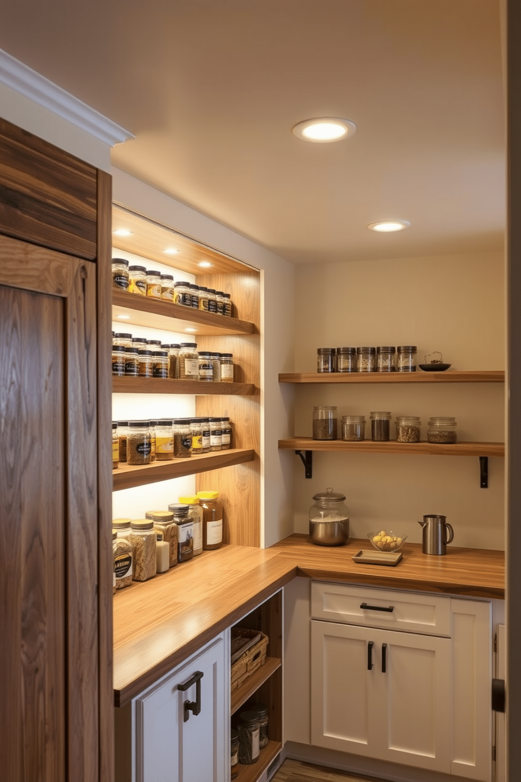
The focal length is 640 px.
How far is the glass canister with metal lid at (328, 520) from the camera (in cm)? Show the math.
Endpoints: (328, 488), (328, 545)
True span: about 29.6 cm
Span in the image = 545 - 488 = 57 px
Depth = focal length * true span / span in the image = 640 * 29.6 / 57 = 332.4 cm
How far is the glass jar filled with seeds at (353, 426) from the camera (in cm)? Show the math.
Endpoints: (353, 415), (353, 441)
True span: about 13.4 cm
Span in the image = 441 - 415 = 26 px
Depth = focal length * true span / span in the image = 640 * 13.4 / 26 = 329.8 cm
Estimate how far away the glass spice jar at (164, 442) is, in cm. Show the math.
Endpoints: (164, 419), (164, 460)
True span: about 15.9 cm
Span in the image = 460 - 419 = 41 px
Depth = focal length * true span / span in the image = 640 * 15.9 / 41 = 248.2 cm
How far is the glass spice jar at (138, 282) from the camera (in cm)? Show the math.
Endpoints: (138, 265), (137, 293)
True span: about 10.4 cm
Span in the image = sqrt((138 - 137)^2 + (293 - 265)^2) = 28 px
Depth = focal length * true span / span in the image = 640 * 10.4 / 28 = 237.7 cm
